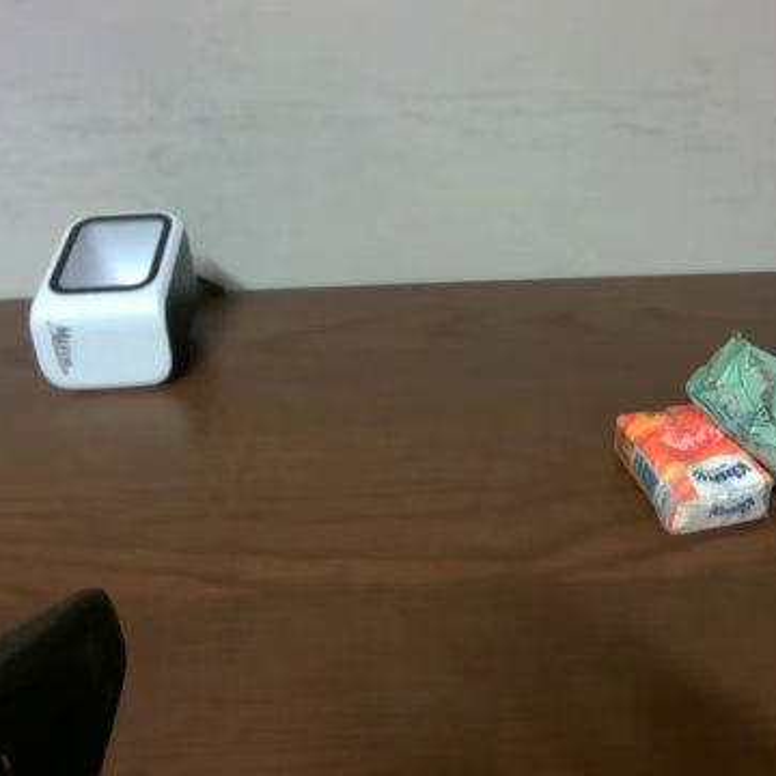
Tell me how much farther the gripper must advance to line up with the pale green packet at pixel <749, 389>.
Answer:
27.1 centimeters
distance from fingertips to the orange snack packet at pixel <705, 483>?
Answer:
27.4 centimeters
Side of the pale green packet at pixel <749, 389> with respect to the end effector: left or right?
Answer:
right
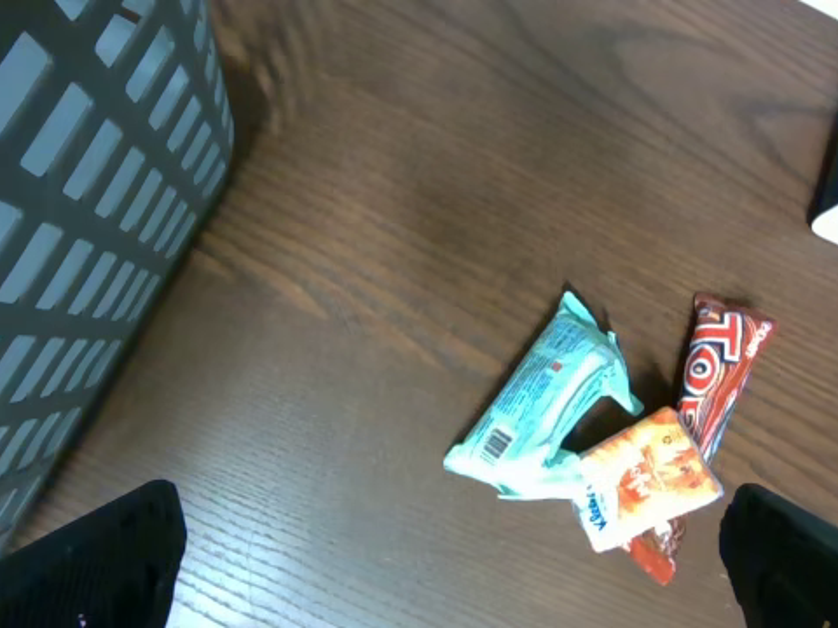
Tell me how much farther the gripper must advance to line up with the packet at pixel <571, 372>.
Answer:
19.8 centimeters
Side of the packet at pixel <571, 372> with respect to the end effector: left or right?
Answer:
right
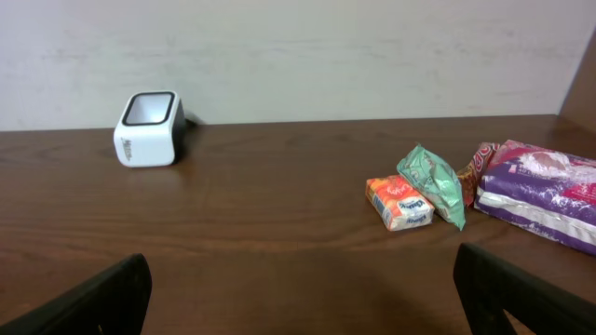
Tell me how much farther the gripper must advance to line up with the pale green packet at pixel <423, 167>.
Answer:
27.0 centimeters
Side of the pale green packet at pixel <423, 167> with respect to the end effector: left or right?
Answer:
right
